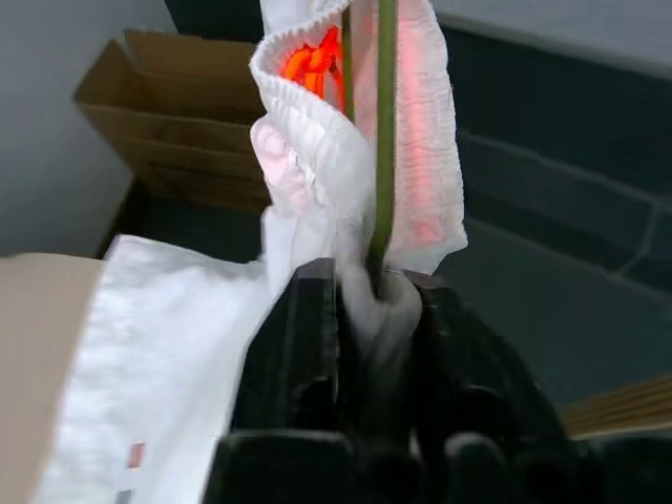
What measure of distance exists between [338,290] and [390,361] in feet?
0.049

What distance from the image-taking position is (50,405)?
28.8 cm

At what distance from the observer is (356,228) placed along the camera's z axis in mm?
83

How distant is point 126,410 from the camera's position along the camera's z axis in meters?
0.283

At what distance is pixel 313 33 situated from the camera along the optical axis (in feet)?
0.447

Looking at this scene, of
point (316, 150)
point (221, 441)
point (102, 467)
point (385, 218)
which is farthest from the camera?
point (102, 467)

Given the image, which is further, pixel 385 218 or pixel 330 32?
pixel 330 32

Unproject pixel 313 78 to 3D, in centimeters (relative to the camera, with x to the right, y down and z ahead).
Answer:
(-0.6, -5.8, 14.0)

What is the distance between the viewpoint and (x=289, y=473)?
5.1 cm

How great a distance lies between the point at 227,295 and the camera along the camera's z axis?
32.3 cm

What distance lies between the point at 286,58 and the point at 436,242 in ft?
0.273

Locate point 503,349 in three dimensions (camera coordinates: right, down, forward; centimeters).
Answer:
(2.8, 1.6, 6.6)

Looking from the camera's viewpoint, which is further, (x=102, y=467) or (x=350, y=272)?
(x=102, y=467)

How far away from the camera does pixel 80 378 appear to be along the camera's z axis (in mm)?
296

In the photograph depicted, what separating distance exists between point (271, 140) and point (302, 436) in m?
0.121

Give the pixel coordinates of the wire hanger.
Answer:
(385, 104)

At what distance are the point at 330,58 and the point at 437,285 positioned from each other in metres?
0.095

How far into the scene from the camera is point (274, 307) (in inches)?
2.76
